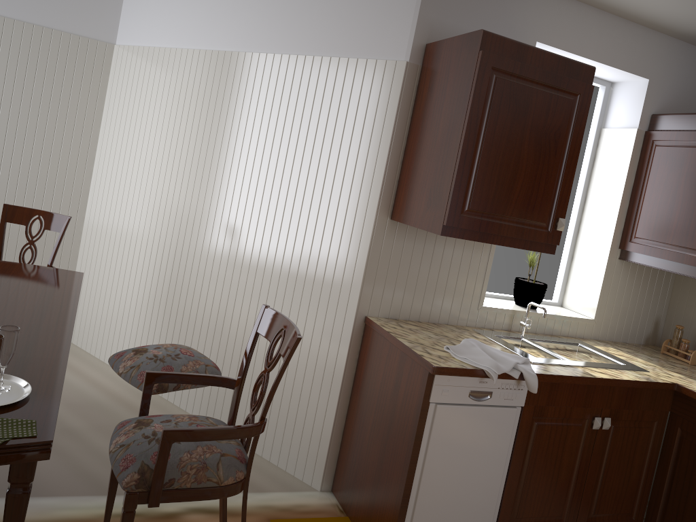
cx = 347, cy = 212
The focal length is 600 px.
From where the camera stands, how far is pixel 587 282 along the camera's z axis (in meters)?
3.25

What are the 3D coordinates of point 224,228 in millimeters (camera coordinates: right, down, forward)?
(-650, 83, 3165)

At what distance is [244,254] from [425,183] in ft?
3.65

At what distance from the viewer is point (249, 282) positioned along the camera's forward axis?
9.96ft

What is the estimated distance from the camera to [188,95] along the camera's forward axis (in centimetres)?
340

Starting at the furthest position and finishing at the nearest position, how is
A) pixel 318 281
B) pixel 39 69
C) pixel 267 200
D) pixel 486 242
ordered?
pixel 39 69, pixel 267 200, pixel 318 281, pixel 486 242

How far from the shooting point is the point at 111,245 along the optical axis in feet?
12.2

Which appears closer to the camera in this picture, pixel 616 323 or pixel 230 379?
pixel 230 379

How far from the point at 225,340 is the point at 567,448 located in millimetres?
1694

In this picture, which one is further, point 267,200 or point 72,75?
point 72,75

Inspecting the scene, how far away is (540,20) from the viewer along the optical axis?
2.82 meters

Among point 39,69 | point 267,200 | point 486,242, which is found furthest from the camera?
point 39,69

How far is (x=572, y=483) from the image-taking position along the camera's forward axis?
97.4 inches

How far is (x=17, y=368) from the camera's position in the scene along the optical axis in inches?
60.8

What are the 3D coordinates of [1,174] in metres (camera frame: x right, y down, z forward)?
(-2.14, -0.24, 3.72)

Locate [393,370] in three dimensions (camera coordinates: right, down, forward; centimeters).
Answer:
(18, 62, 238)

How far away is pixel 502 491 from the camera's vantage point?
2.34m

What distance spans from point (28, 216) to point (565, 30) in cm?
279

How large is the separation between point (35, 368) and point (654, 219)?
277 centimetres

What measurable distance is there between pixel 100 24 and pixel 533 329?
10.4 ft

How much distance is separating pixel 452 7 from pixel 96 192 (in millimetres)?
2535

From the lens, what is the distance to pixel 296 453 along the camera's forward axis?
9.17 feet

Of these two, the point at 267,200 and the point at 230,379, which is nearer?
the point at 230,379
